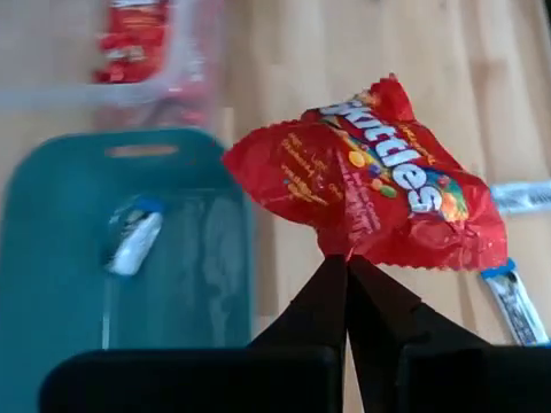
The spot at pixel x=361, y=54: less than 40 inches from camera? yes
distance camera the spot at pixel x=530, y=205
(Unit: inches) Roughly is fine. Say it as you would aloud. thirteen inches
Where along the depth axis is the spot at pixel x=92, y=265, counting from the camera? (Unit: inches) Roughly is fine. Say it as you would aloud. fifteen inches
The spot at pixel x=233, y=272 nearer to the lens than the spot at pixel x=502, y=251? no
Given 5 inches, is the spot at pixel x=175, y=155 nearer the camera than that? no
Checking: how far is the spot at pixel x=352, y=195 from my camera right now? (Unit: inches) Roughly is fine. Say it as you would aloud. four inches
how far apart the spot at pixel x=530, y=205 and the spot at pixel x=175, y=155
(Unit: inches) Roughly is fine. Say it as you would aloud. thirteen inches
